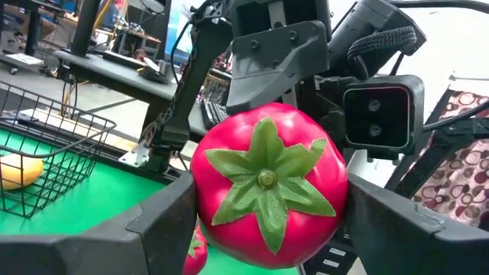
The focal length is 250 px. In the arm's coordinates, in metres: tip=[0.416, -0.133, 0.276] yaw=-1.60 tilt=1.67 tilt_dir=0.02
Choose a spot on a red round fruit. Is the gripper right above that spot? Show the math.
Red round fruit: at (269, 168)
Spot straight below the gripper: (269, 182)
Offset right in the image: about -0.007 m
Offset up in the image: about -0.015 m (measured in the arm's xy plane; from this camera angle, the point appears above the landing spot)
Image right, in the arm's axes = (cos(yaw), sin(yaw)) = (cos(-1.60), sin(-1.60)) = (-0.029, -1.000)
Image up, in the arm's axes = (-sin(yaw), cos(yaw)) = (1.000, -0.029)
Move = offset right * image right + offset up * image up = -0.007 * (-0.029, -1.000) + (-0.015) * (1.000, -0.029) = (-0.015, 0.007) m
New position = tip + move = (0.416, -0.133) + (-0.015, 0.007) = (0.401, -0.126) m
Distance to move = sqrt((-0.015)^2 + 0.007^2) = 0.017 m
Lined up (within 0.02 m)? 0.017 < 0.02, so yes
